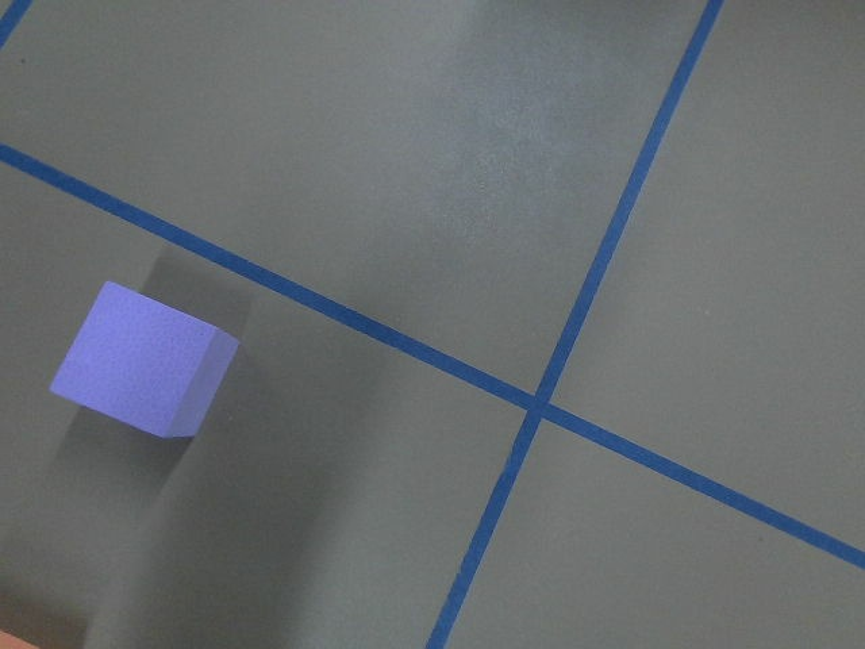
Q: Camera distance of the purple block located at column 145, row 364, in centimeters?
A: 31.0
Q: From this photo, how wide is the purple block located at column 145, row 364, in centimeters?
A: 7.7
